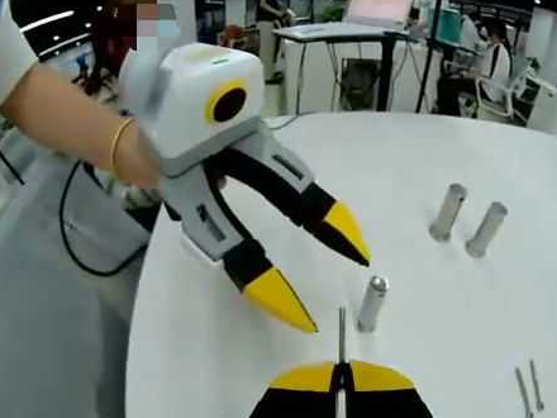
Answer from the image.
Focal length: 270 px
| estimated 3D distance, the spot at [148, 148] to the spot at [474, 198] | 0.370 m. |
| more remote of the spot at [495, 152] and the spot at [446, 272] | The spot at [495, 152]. |
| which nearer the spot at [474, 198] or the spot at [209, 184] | The spot at [209, 184]. |
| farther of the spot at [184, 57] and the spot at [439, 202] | The spot at [439, 202]. |
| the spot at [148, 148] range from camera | 0.160 m. |
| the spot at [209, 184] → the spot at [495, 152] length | 0.513 m. |
